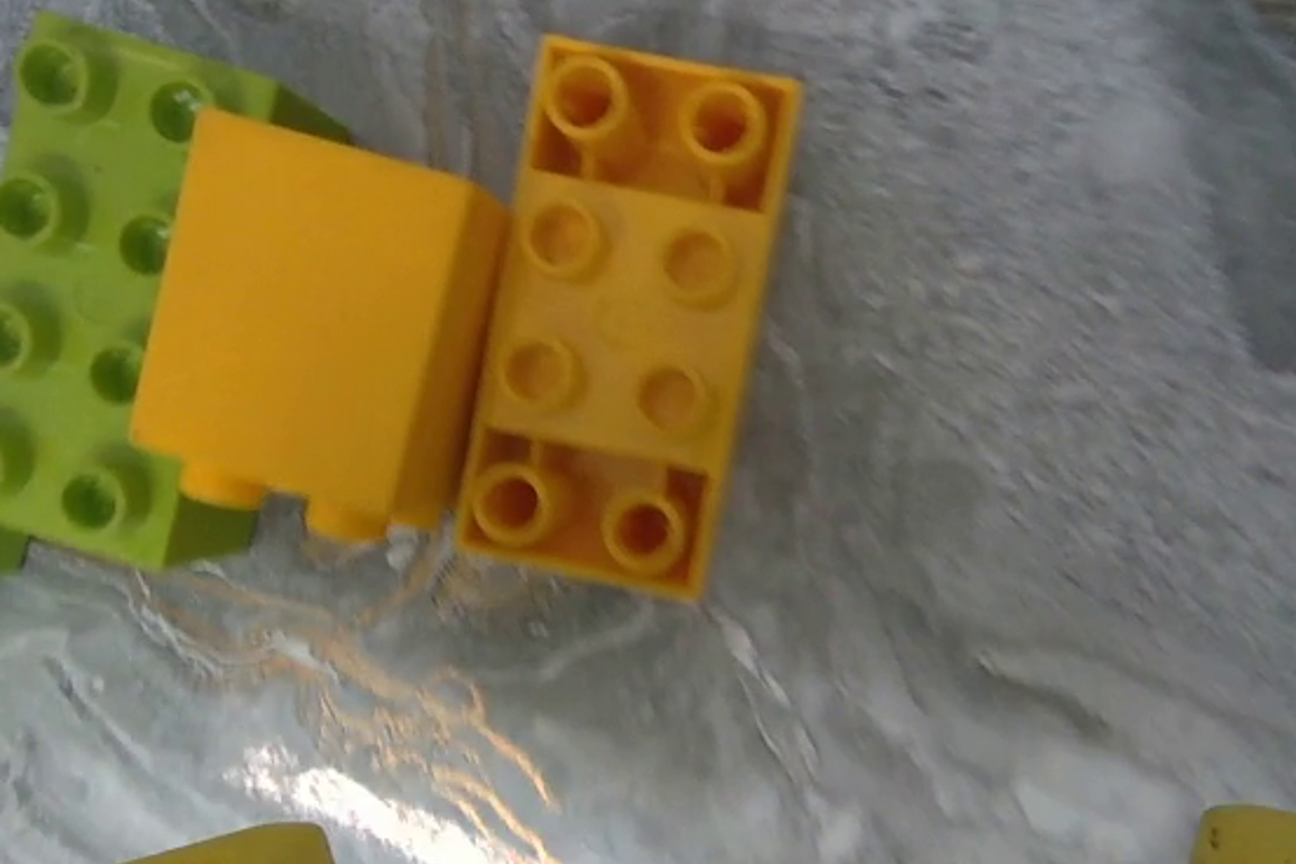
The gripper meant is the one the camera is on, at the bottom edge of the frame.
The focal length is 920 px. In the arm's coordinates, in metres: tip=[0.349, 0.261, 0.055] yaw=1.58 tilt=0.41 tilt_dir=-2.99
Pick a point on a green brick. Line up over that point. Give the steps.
Green brick: pixel (71, 300)
Going straight down, the gripper lands at: (778, 745)
Gap right in the picture ≈ -0.085 m
Gap up in the picture ≈ 0.062 m
Picture right, in the arm's axes = (cos(yaw), sin(yaw)) = (cos(1.58), sin(1.58)) = (-0.009, 1.000)
Picture up, in the arm's axes = (-sin(yaw), cos(yaw)) = (-1.000, -0.009)
Move = gap right · picture right + gap up · picture up = -0.085 · (-0.009, 1.000) + 0.062 · (-1.000, -0.009) = (-0.061, -0.086) m
New position = tip + move = (0.349, 0.261) + (-0.061, -0.086) = (0.288, 0.175) m
Length of the move = √((-0.061)² + (-0.086)²) = 0.105 m
Lined up before the move (within 0.02 m)? 0.105 ≥ 0.02, so no
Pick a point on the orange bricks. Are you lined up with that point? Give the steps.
Orange bricks: pixel (622, 312)
Going straight down, the gripper lands at: (778, 745)
Gap right in the picture ≈ -0.016 m
Gap up in the picture ≈ 0.058 m
Picture right, in the arm's axes = (cos(yaw), sin(yaw)) = (cos(1.58), sin(1.58)) = (-0.009, 1.000)
Picture up, in the arm's axes = (-sin(yaw), cos(yaw)) = (-1.000, -0.009)
Move = gap right · picture right + gap up · picture up = -0.016 · (-0.009, 1.000) + 0.058 · (-1.000, -0.009) = (-0.058, -0.017) m
New position = tip + move = (0.349, 0.261) + (-0.058, -0.017) = (0.291, 0.244) m
Length of the move = √((-0.058)² + (-0.017)²) = 0.060 m
Lined up (within 0.02 m)? 0.060 ≥ 0.02, so no
